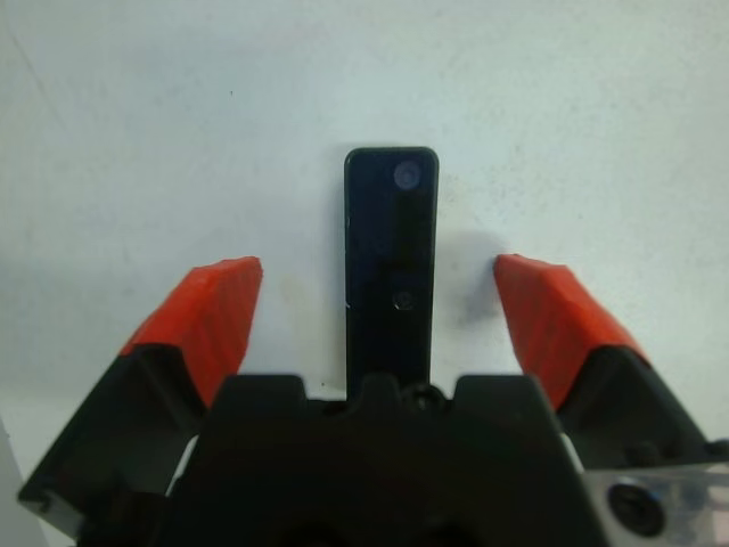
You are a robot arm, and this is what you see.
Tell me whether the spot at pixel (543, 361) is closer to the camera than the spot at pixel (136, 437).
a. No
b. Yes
a
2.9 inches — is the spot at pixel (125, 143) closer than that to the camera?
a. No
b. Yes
a
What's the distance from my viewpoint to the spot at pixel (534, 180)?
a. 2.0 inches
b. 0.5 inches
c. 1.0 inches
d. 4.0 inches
d
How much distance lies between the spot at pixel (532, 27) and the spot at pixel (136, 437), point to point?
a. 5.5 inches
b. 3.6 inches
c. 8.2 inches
a
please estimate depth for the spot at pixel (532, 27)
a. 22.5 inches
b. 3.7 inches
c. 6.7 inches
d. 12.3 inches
b
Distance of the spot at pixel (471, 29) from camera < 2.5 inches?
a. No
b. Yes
a
